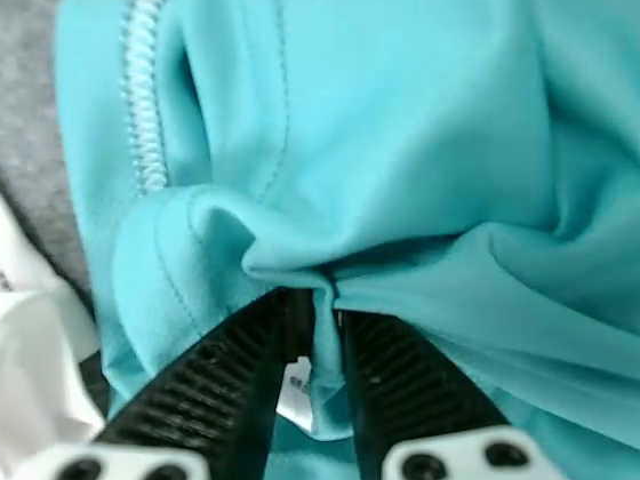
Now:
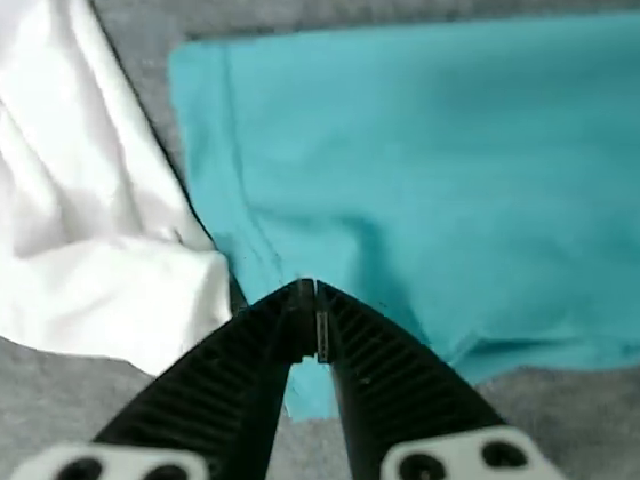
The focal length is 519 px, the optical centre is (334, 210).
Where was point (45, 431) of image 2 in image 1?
out of view
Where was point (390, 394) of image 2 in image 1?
on the gripper
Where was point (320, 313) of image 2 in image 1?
on the gripper
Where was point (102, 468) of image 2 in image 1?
on the gripper
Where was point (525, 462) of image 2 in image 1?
on the gripper
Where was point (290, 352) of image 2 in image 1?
on the gripper
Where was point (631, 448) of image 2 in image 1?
out of view
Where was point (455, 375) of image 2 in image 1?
on the gripper
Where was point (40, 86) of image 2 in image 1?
out of view
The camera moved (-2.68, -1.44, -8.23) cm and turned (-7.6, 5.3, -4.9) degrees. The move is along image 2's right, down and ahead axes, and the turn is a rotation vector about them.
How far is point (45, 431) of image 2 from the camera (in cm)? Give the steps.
Same point in image 1: out of view, so can't triangulate
Depth: about 23.8 cm
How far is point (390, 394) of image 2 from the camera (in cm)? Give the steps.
Same point in image 1: it moves with the camera, so can't triangulate
Depth: about 8.9 cm
